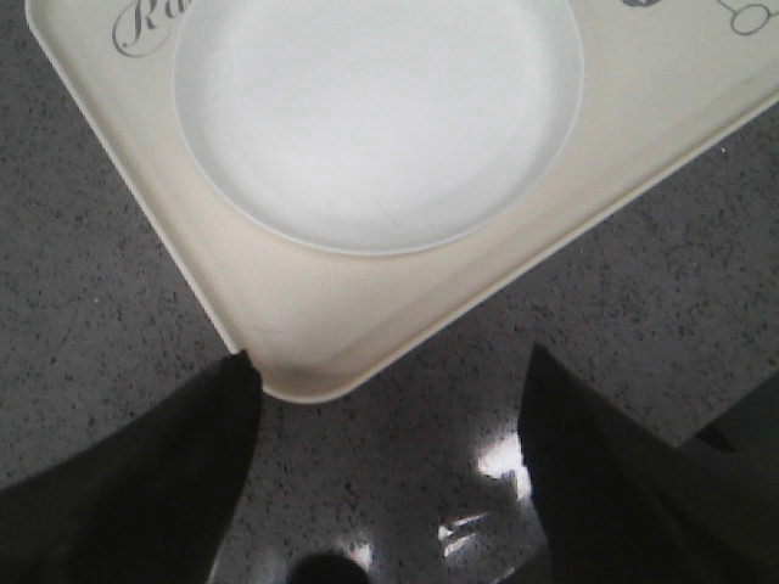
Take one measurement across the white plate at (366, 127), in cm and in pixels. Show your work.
True size: about 17.6 cm
Opposite edges: (181, 127), (570, 127)
Size in pixels = 570 - 181 = 389 px
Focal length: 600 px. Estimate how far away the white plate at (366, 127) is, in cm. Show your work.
Depth = focal length * true size / size in pixels = 600 * 17.6 / 389 = 27.1 cm
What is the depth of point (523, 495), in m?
0.241
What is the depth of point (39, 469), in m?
0.249
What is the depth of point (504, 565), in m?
0.234
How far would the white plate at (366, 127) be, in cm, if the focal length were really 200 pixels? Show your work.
Depth = focal length * true size / size in pixels = 200 * 17.6 / 389 = 9.0 cm
